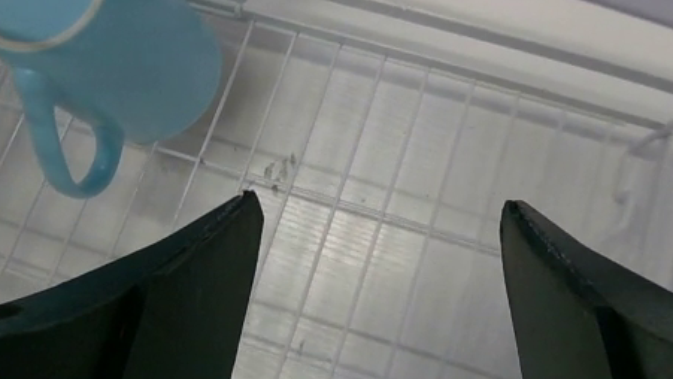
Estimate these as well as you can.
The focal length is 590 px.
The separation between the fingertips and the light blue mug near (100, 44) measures 6 in.
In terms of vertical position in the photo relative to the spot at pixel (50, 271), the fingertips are further up.
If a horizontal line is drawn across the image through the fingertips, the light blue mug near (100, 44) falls above it.
